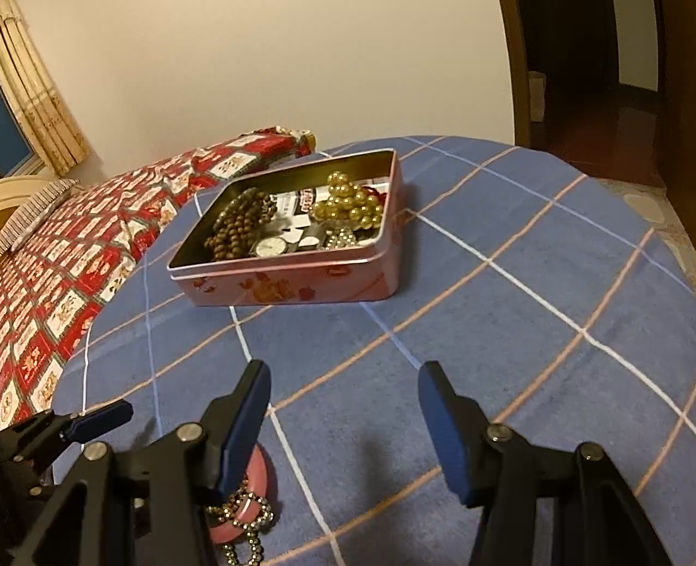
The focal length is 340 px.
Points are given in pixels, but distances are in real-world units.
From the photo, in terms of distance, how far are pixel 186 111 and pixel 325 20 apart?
1.044 metres

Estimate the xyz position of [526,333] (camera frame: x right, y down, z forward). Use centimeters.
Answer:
(11.0, 3.1, 18.2)

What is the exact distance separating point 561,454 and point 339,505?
0.394 feet

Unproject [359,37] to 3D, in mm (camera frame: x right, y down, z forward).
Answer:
(53, -1000, 1095)

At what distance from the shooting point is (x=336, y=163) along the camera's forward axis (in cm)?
32.6

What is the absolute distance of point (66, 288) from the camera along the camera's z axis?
41.4 centimetres

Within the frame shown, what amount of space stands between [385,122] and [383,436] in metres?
1.456

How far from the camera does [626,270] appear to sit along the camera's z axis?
17.5 centimetres

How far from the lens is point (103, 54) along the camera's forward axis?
1.378m

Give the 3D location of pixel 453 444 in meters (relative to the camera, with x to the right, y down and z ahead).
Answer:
(0.029, 0.043, 0.079)

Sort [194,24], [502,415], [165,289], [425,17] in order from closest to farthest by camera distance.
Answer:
[502,415] < [165,289] < [425,17] < [194,24]

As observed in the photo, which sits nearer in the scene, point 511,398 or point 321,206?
point 511,398

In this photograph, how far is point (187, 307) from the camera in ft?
0.966

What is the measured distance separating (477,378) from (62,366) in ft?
1.527

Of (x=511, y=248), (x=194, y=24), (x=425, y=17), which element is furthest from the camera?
(x=194, y=24)

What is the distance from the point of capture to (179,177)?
0.568 m

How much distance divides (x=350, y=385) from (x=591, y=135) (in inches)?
83.65

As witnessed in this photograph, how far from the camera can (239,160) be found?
1.829 ft

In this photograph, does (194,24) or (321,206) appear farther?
(194,24)

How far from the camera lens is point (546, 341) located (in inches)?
6.82

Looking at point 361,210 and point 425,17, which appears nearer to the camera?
point 361,210

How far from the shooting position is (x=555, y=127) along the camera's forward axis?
1.587 metres

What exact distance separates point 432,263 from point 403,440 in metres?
0.134
